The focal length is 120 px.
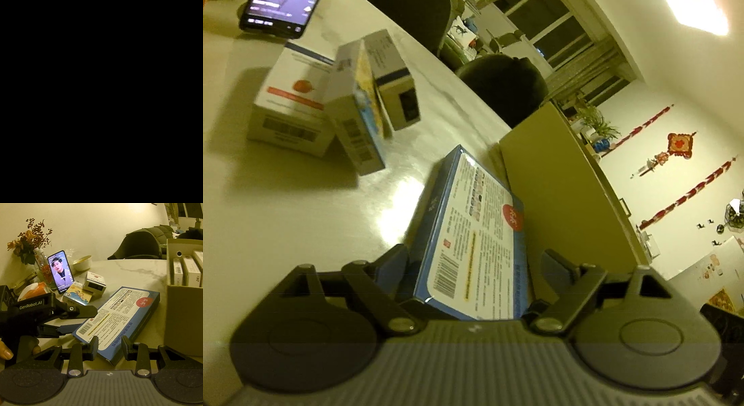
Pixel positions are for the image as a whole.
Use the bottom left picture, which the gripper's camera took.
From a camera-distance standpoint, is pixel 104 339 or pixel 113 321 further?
pixel 113 321

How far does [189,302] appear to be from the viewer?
8.1 centimetres

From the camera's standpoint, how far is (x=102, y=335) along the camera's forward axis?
0.19 m

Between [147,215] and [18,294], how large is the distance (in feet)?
7.85

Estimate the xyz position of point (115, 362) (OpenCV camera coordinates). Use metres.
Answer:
(0.020, 0.087, 0.159)

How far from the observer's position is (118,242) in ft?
3.89

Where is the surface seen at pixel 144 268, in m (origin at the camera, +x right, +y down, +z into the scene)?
(0.162, -0.139, 0.407)

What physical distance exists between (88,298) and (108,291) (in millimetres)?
71

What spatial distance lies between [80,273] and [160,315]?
476mm

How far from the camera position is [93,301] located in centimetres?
33.0

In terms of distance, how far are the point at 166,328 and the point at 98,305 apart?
0.708 ft

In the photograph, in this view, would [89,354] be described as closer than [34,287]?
Yes

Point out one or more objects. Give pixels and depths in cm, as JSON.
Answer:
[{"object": "white carton", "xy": [95, 282], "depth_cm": 31.8}, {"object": "bowl", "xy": [82, 263], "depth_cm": 55.0}, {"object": "white printed label", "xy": [121, 318], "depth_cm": 20.7}, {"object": "lit phone", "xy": [61, 271], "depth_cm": 41.9}, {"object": "cartoon-printed box", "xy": [79, 295], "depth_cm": 30.4}, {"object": "orange pack", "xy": [35, 290], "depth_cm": 40.1}]

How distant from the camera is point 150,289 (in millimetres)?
293

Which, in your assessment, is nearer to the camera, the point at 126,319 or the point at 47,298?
the point at 47,298

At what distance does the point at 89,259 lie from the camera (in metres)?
0.56

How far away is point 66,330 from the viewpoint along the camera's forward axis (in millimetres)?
227

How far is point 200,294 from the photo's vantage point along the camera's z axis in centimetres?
7.1
